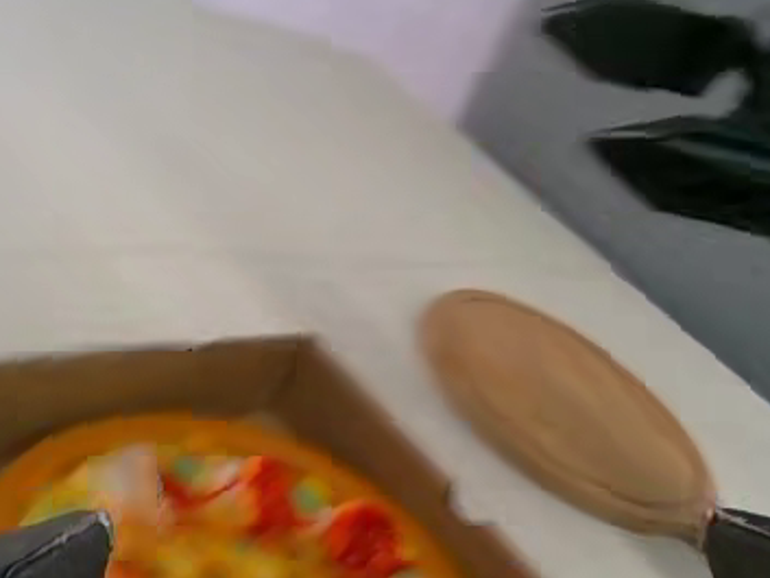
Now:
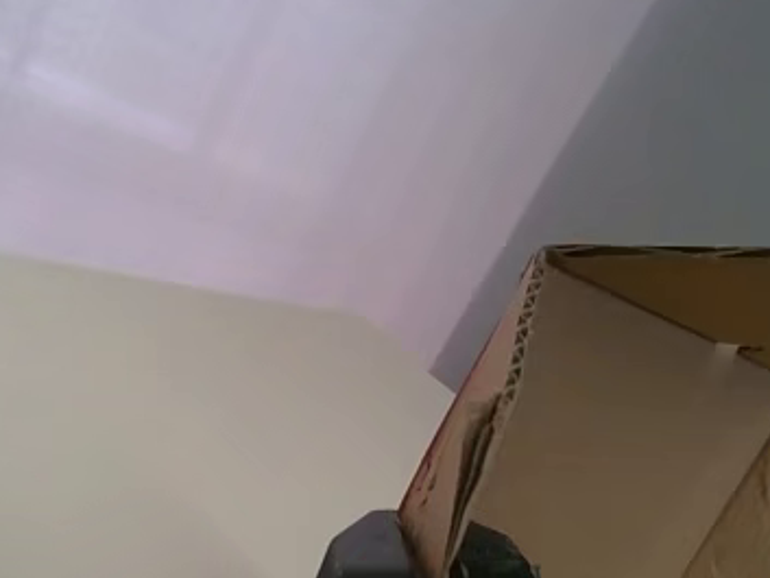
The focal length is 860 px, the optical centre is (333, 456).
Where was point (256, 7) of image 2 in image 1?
out of view
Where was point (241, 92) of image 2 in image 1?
out of view
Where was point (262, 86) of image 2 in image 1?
out of view
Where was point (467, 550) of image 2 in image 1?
on the gripper
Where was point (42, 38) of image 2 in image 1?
out of view
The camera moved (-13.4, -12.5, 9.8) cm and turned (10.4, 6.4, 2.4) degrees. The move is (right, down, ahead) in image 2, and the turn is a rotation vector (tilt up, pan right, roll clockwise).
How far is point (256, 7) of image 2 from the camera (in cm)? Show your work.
Match in image 1: out of view, so can't triangulate
Depth by eye ≈ 70.6 cm
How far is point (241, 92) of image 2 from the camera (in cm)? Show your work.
Match in image 1: out of view, so can't triangulate
Depth by eye ≈ 74.2 cm
